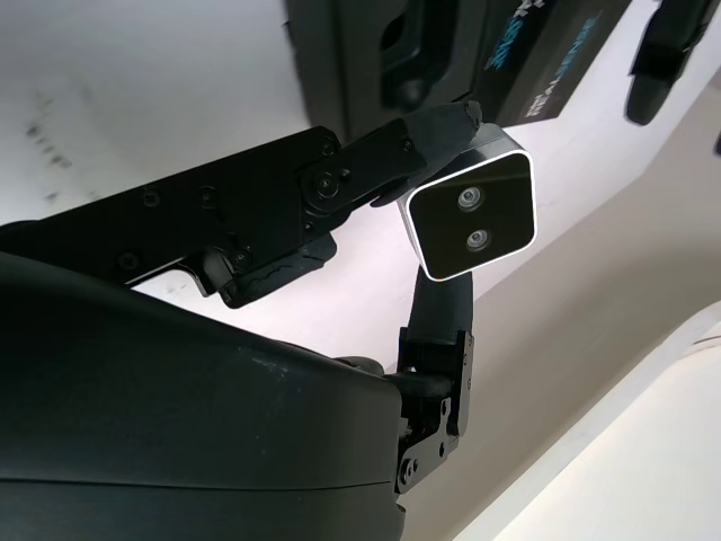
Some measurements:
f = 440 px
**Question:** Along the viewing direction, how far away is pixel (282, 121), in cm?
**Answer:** 21.9 cm

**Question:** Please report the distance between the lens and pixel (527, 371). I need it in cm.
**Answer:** 75.4 cm

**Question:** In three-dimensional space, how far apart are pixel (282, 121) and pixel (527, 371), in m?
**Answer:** 0.666 m

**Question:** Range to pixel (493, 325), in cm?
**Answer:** 77.0 cm

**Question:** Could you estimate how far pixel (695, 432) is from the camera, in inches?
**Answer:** 27.6 in

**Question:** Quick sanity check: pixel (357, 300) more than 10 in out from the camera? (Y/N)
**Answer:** Y

